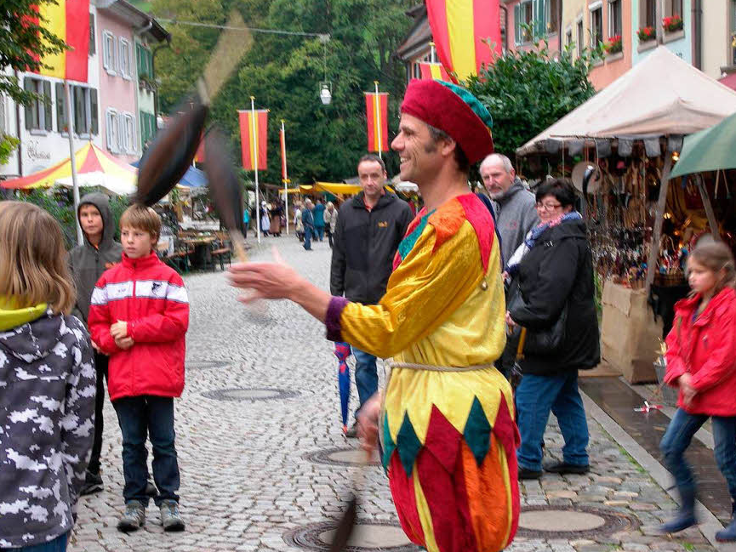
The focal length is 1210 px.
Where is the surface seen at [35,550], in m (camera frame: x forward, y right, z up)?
(3.57, -0.99, -0.82)

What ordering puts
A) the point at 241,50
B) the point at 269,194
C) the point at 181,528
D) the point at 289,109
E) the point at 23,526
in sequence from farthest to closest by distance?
the point at 269,194
the point at 289,109
the point at 181,528
the point at 23,526
the point at 241,50

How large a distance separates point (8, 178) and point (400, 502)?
29.0 metres

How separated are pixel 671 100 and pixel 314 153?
41.9 m

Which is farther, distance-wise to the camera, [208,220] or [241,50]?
[208,220]

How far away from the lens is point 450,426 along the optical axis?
11.1 ft

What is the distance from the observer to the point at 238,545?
19.4ft

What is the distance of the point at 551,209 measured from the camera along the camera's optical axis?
729 centimetres

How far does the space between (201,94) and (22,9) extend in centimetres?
1135

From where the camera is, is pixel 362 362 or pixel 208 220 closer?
pixel 208 220

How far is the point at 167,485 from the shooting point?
6.27 meters

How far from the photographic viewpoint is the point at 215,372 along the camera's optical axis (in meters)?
12.6

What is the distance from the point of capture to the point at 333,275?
8.77 meters

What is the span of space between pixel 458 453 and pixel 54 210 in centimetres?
1841

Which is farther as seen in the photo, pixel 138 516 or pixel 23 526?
pixel 138 516

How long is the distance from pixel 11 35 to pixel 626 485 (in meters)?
9.58

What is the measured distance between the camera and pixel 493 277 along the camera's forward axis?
3.49m

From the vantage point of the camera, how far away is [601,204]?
1514 centimetres

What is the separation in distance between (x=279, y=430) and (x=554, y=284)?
2925mm

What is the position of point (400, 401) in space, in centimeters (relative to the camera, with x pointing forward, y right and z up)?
(350, 9, -37)

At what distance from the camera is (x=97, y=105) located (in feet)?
139

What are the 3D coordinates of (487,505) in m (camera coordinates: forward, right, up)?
(3.43, 0.34, -0.65)

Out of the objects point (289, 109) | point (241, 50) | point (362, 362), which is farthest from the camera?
point (289, 109)
